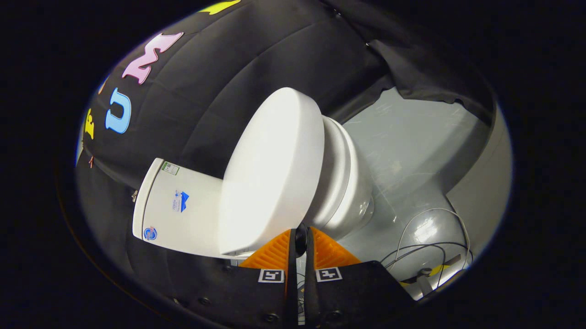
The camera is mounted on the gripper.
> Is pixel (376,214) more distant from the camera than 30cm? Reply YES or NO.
YES.
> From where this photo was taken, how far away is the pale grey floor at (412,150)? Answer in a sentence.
The pale grey floor at (412,150) appears at a camera distance of 46.8cm.
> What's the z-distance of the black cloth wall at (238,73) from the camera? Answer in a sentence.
The z-distance from the camera to the black cloth wall at (238,73) is 45.8cm.
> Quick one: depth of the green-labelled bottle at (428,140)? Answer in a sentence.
I can't see the green-labelled bottle here.
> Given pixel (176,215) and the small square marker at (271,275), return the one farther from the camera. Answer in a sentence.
Given pixel (176,215) and the small square marker at (271,275), the farther one from the lens is pixel (176,215).
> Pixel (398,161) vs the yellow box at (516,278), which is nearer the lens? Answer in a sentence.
This photo doesn't show any yellow box.
